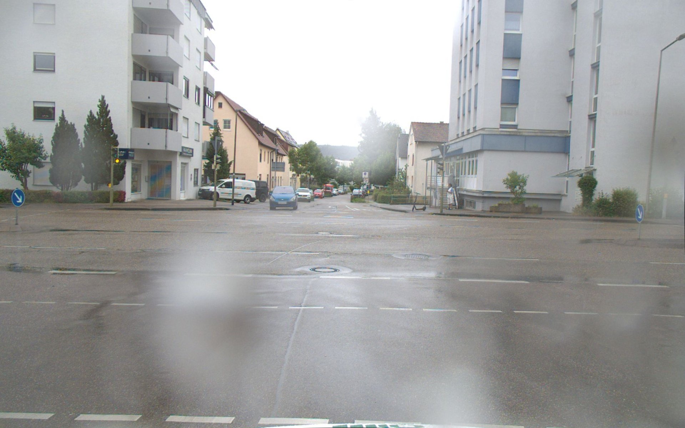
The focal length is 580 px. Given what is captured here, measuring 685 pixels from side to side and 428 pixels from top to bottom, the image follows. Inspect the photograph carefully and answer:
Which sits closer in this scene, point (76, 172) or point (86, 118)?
point (76, 172)

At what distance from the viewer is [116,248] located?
1614cm

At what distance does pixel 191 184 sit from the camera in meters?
44.1

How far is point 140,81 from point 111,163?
5.30 metres

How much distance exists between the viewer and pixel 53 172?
3170 centimetres

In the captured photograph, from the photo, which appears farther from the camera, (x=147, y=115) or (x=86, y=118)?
(x=147, y=115)

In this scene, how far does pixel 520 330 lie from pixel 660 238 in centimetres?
1517

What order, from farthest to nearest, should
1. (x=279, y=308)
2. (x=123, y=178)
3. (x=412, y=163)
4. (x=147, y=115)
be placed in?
(x=412, y=163)
(x=147, y=115)
(x=123, y=178)
(x=279, y=308)

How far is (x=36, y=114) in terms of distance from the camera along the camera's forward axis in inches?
1364

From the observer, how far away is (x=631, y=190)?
2996cm

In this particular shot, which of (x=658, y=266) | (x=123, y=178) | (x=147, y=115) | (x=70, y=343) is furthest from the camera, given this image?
(x=147, y=115)

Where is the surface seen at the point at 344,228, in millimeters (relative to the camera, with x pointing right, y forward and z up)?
(-153, 22595, -676)

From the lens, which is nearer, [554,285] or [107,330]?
[107,330]

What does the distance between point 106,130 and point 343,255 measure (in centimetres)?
2319

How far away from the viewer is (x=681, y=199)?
2966 cm

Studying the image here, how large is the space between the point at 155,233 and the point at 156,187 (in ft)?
67.6

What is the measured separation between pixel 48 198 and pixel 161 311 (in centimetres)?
2637

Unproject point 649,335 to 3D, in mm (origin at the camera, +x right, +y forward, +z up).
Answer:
(3846, 7342, -1517)

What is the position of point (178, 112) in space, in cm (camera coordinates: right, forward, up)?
(-1143, 3872, 627)

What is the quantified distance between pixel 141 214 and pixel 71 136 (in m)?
7.81

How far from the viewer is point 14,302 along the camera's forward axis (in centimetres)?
905

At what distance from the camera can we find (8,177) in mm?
34570

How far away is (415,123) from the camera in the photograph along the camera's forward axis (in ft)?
255
